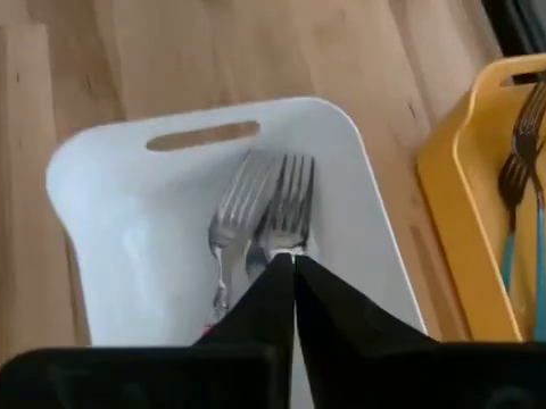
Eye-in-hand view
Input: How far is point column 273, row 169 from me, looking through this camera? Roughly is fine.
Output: The depth is 8 inches.
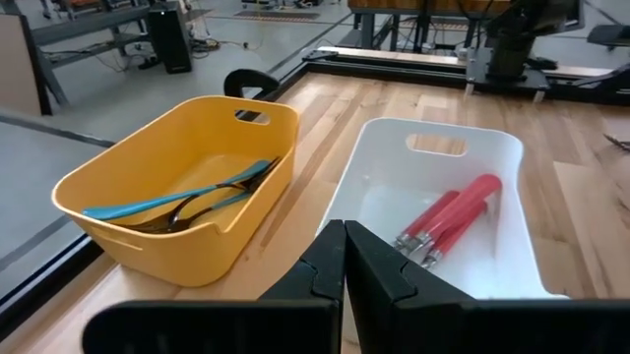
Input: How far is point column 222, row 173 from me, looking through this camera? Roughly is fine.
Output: The depth is 15 inches.
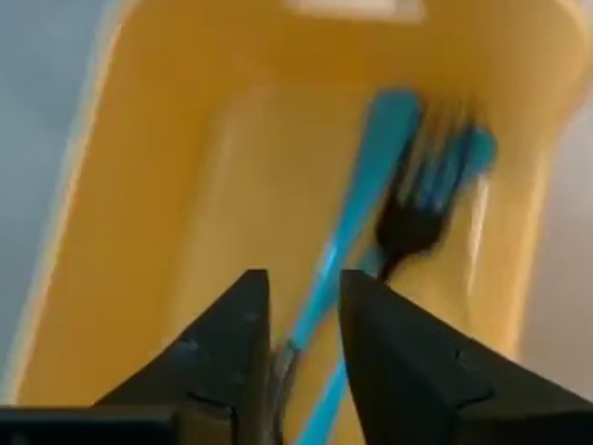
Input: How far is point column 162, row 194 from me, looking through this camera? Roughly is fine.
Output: The depth is 8 inches.
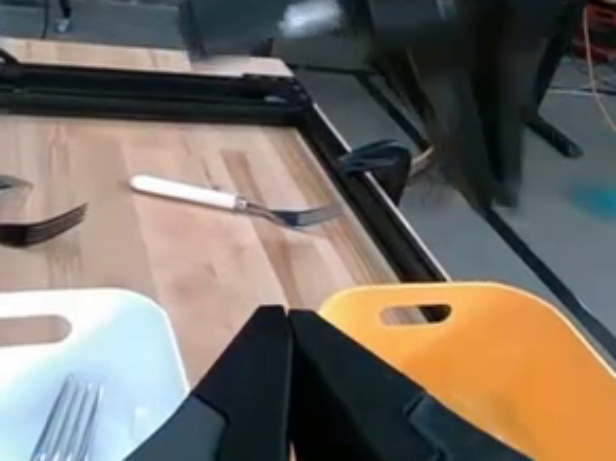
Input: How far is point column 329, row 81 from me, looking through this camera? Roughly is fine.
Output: The depth is 128 inches.
